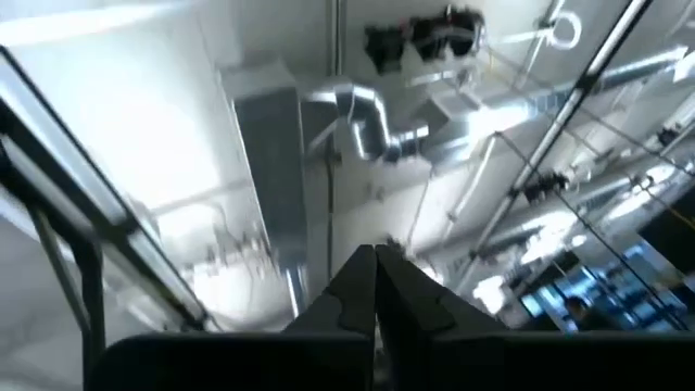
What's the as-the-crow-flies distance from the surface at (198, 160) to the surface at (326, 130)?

about 0.85 m

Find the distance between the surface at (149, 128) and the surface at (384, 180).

about 1.97 m

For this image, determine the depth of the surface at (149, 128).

about 1.97 m

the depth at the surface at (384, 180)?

about 3.26 m

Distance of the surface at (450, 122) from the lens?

about 2.44 m

